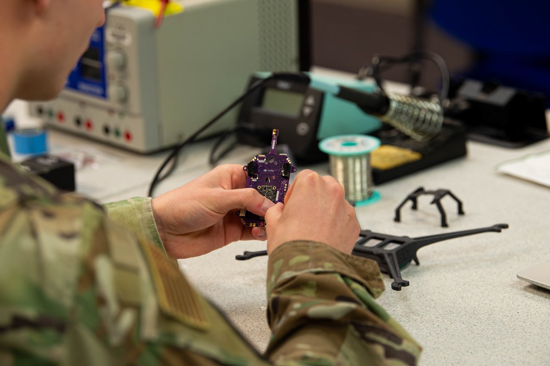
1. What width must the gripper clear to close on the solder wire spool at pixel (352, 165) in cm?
~5.6 cm
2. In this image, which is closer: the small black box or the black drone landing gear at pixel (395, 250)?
the black drone landing gear
